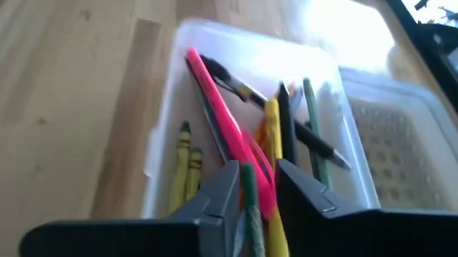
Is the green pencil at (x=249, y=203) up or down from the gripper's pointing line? down
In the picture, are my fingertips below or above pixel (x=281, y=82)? below
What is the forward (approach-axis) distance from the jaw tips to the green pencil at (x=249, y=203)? 0.3 in
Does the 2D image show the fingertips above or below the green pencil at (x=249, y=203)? above
